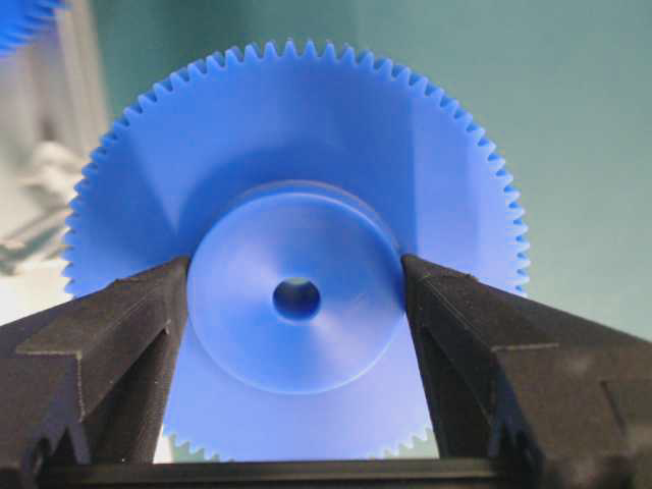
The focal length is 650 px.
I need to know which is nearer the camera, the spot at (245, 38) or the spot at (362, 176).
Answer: the spot at (362, 176)
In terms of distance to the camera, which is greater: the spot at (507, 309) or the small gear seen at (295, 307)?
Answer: the small gear seen at (295, 307)
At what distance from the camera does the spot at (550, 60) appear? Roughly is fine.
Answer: 264 millimetres
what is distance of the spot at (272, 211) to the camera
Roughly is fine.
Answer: 154 millimetres
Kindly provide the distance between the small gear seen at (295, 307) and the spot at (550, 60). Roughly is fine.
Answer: 167 millimetres
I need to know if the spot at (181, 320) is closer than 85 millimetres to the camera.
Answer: nope
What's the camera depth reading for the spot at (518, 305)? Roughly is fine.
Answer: 117 millimetres
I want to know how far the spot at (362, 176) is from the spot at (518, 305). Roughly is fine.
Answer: 63 millimetres
